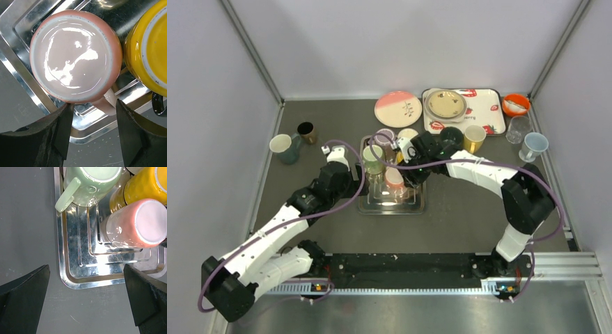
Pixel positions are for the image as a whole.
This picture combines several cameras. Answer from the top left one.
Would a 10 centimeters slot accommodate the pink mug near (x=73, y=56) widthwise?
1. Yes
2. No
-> 1
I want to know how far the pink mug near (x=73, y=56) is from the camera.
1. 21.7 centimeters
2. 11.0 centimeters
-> 2
